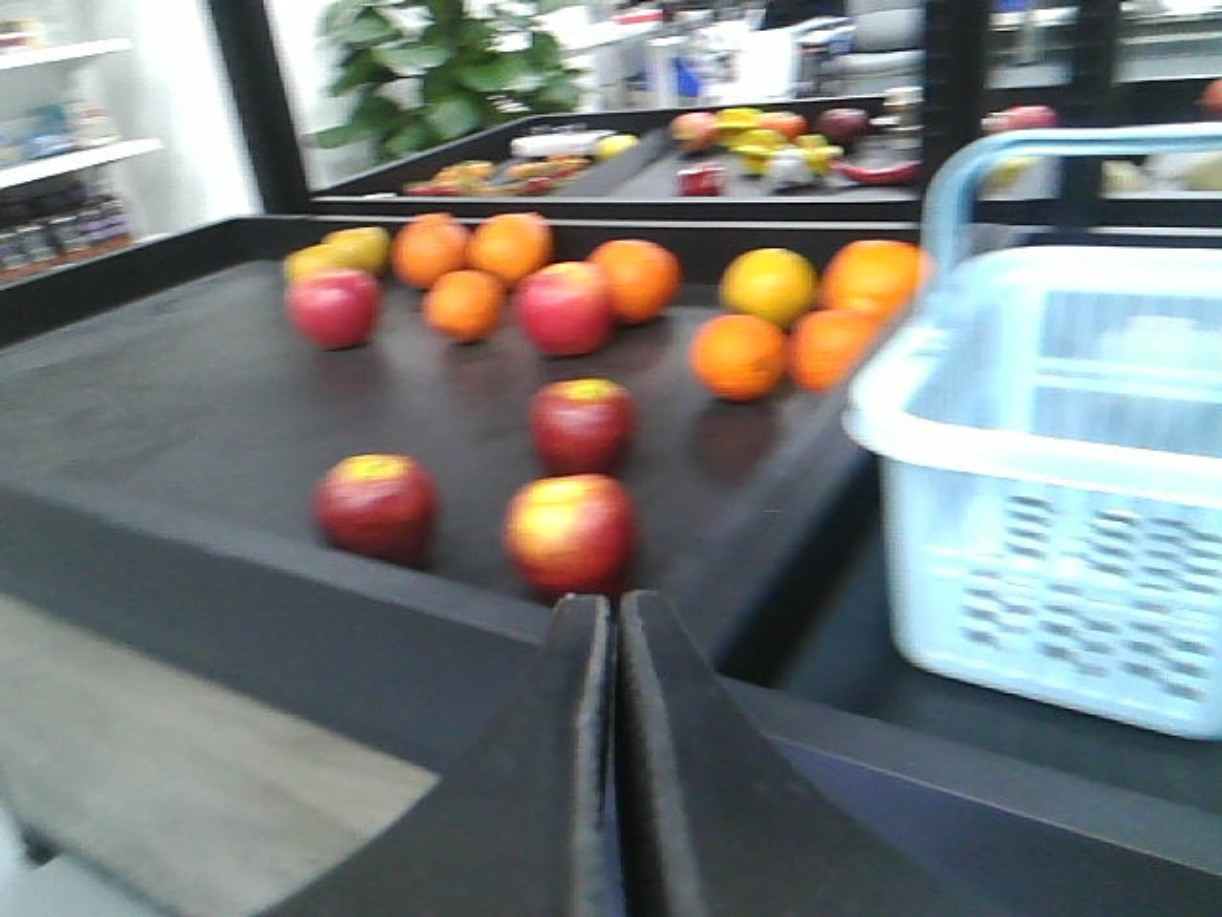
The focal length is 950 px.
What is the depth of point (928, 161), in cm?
96.7
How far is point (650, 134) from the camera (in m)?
1.85
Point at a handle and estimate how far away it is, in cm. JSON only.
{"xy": [951, 190], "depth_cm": 47.7}
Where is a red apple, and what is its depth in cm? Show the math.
Location: (375, 501)
Edge pixels: (316, 489), (435, 517)
Size in pixels = sqrt((435 - 316)^2 + (517 - 489)^2) = 122 px
Real size: about 7.6 cm
Depth = focal length * real size / size in pixels = 950 * 7.6 / 122 = 59.2 cm
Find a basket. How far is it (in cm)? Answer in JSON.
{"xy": [1037, 411], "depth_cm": 63.0}
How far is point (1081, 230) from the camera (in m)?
0.90
